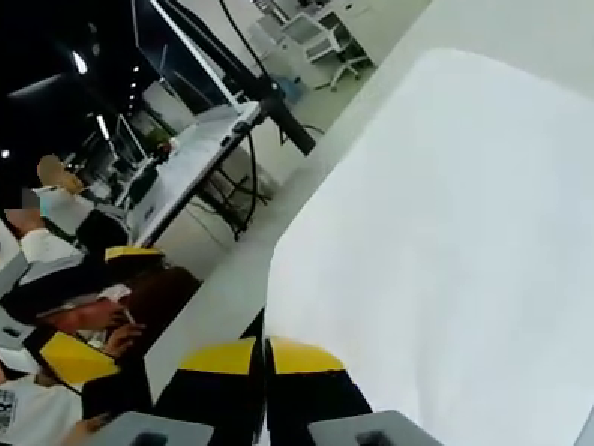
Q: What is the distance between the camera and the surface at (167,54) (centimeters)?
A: ~42.3 cm
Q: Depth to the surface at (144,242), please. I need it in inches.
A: ~14.3 in
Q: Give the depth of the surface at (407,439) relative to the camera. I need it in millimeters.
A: ~55 mm
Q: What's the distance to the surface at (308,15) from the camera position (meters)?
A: ~2.582 m
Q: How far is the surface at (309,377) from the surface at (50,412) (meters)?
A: ~0.860 m
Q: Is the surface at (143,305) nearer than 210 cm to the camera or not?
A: Yes
